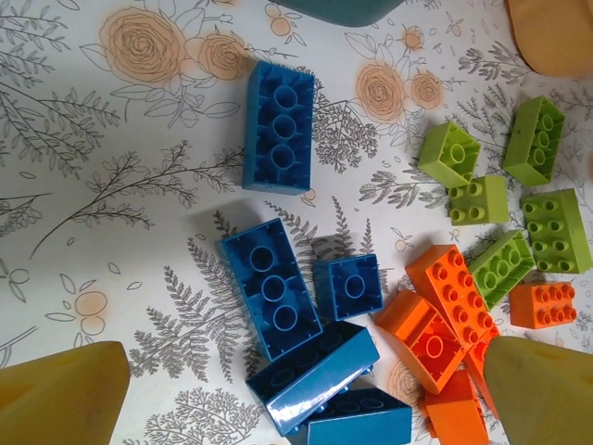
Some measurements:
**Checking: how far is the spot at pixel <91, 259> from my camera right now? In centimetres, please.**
16.6

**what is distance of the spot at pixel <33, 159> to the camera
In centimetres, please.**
15.9

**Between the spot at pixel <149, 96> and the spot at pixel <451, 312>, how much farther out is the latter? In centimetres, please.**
4.7

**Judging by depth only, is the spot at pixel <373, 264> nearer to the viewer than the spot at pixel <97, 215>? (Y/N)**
N

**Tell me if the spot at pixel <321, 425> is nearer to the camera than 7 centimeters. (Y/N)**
N

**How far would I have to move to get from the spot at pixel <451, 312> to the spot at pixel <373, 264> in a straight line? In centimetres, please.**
6.9

